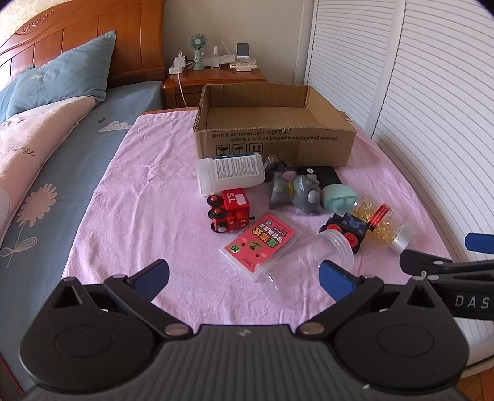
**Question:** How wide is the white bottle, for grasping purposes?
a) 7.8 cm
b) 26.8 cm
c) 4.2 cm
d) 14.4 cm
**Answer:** c

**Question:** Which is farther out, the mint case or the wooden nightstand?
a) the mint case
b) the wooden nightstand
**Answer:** b

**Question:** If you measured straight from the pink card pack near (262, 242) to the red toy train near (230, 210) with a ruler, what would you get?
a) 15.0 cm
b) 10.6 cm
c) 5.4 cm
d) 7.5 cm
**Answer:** c

